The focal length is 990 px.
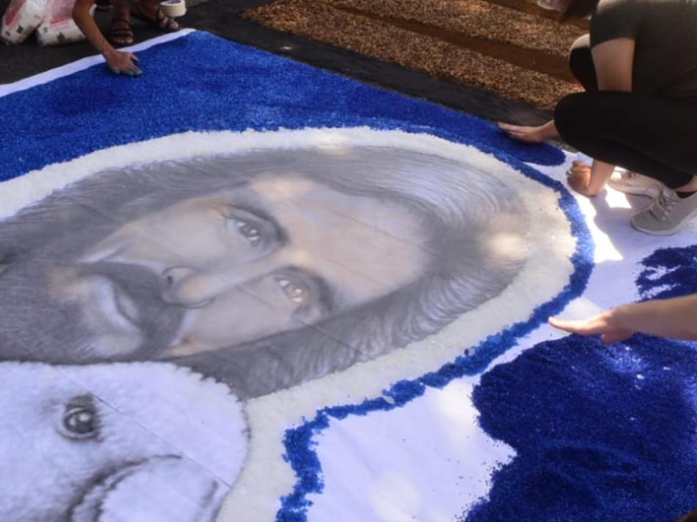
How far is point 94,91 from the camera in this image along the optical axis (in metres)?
3.60

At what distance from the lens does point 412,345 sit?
253 cm

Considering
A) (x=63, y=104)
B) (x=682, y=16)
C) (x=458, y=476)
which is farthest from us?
(x=63, y=104)

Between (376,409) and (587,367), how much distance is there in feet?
1.89

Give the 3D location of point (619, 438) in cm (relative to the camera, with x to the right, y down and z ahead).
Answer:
(60, 40, 230)

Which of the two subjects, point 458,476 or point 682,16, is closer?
point 458,476

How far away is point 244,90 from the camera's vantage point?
146 inches

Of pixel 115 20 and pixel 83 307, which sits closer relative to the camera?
pixel 83 307

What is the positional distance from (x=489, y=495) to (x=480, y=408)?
0.28m

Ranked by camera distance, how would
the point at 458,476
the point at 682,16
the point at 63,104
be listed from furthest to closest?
the point at 63,104 > the point at 682,16 > the point at 458,476

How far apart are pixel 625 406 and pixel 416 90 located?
183 cm

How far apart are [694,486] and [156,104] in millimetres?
2214

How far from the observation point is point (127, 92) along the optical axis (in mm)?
3614

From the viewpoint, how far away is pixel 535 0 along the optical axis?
4878mm

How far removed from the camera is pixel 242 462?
6.85 ft

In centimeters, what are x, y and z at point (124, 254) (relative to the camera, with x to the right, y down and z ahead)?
(-61, -2, 267)

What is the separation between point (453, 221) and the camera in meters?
3.04

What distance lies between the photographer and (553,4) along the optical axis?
2.92m

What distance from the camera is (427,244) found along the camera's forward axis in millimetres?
2910

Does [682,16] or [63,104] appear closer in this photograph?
[682,16]

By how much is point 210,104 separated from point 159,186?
2.15 ft

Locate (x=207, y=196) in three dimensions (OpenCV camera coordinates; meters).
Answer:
(-0.43, -0.19, 2.97)

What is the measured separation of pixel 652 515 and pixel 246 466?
2.76ft
